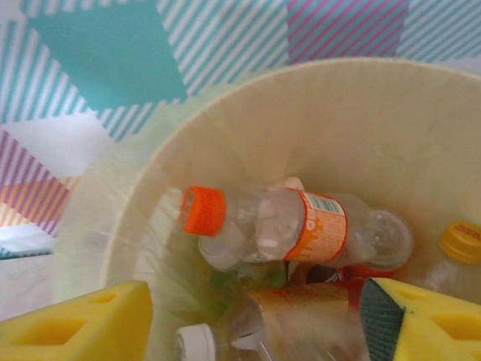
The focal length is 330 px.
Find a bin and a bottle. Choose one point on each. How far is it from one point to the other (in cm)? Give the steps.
Bin: pixel (421, 140), depth: about 24.1 cm
Bottle: pixel (263, 223), depth: about 22.7 cm
Difference across the image: about 13.0 cm
Depth difference = 24.1 - 22.7 = 1.4 cm
Straight-line distance = sqrt(difference across the image^2 + depth difference^2) = sqrt(13.0^2 + 1.4^2) = 13.1 cm
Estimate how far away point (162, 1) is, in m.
0.217
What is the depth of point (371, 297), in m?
0.085
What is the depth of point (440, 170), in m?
0.249
